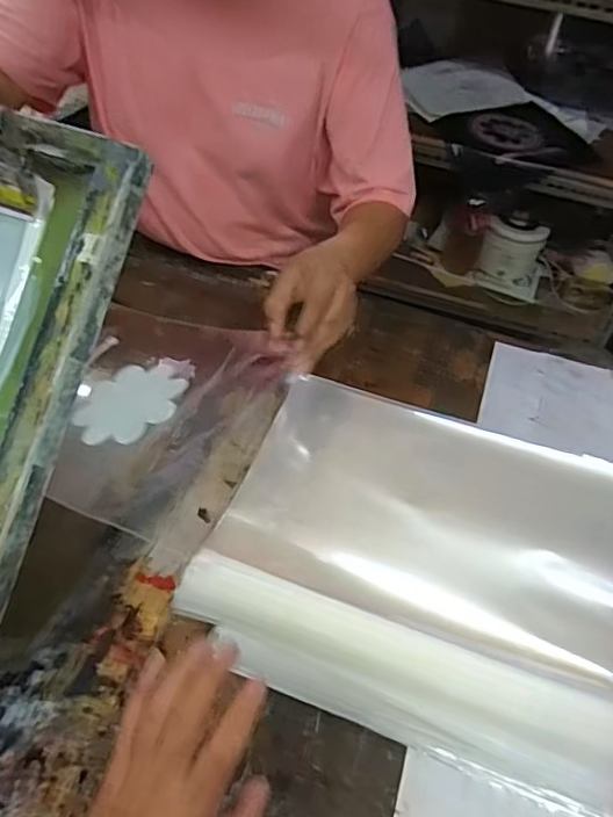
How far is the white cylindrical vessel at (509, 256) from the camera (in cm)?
172.5
